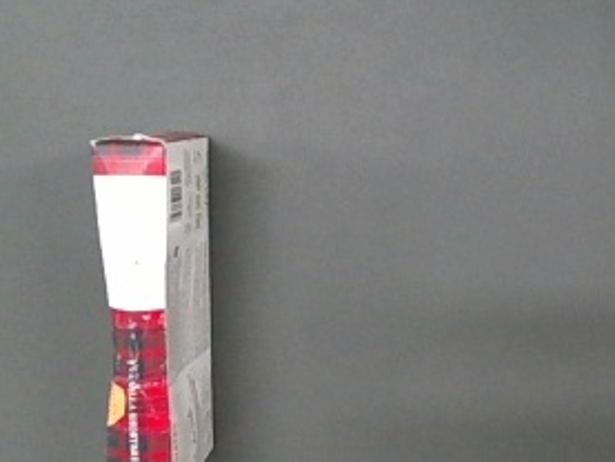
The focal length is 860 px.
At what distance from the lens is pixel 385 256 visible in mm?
533

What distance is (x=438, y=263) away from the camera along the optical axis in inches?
20.85

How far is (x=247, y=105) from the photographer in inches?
20.87

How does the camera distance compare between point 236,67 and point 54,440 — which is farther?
point 54,440

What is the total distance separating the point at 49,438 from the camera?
572mm

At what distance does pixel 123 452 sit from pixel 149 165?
0.158 metres

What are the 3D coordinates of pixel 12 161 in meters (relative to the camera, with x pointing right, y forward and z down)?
(-0.176, 0.549, -0.041)

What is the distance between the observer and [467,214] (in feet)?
1.717

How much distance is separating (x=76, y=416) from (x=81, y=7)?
252 millimetres

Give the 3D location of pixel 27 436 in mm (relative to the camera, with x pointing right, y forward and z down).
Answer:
(-179, 573, 134)

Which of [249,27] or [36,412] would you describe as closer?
[249,27]

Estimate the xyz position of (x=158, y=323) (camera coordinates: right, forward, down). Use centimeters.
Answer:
(-7.6, 45.5, 4.8)

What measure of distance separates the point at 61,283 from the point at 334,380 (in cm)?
18.0

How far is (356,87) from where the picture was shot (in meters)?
0.521

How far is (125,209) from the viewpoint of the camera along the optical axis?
1.460 feet

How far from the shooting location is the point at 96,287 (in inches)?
21.83

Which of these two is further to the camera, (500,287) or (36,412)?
(36,412)

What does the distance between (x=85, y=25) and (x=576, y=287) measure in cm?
33.3

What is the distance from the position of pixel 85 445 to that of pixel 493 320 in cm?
27.9

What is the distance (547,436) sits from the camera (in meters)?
0.535

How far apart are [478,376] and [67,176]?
11.07 inches
